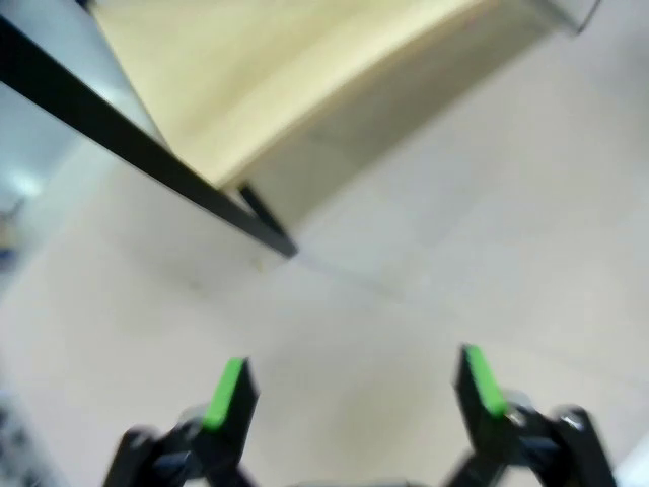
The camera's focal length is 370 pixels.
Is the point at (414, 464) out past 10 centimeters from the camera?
Yes
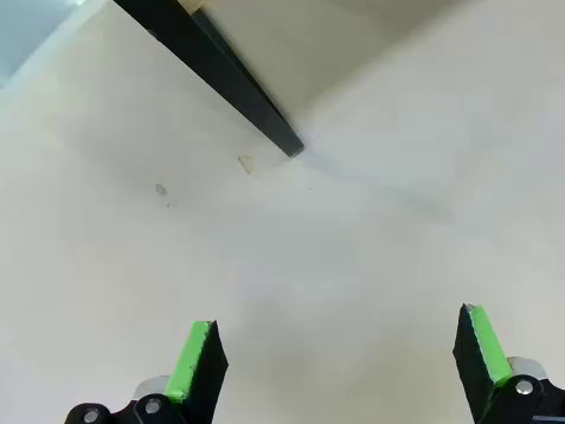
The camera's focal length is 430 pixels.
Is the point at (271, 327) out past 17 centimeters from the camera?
Yes
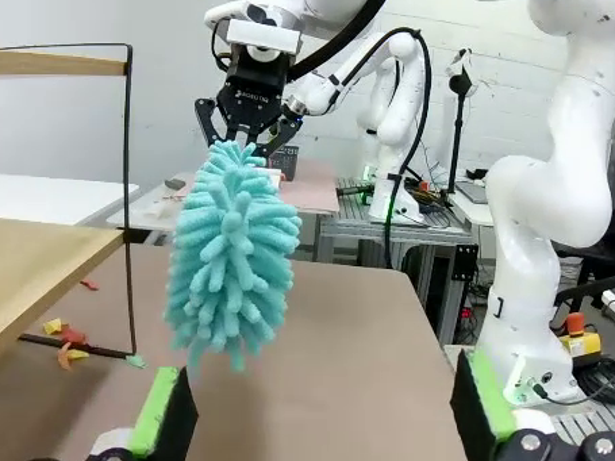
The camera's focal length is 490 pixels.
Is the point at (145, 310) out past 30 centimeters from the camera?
Yes
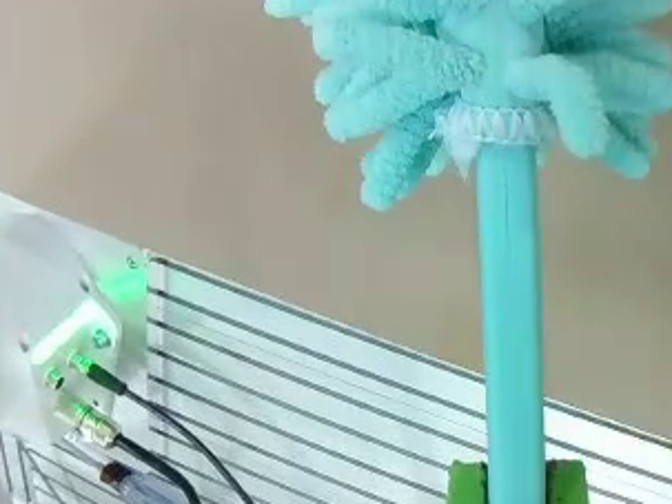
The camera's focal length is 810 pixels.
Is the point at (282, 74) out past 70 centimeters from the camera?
No
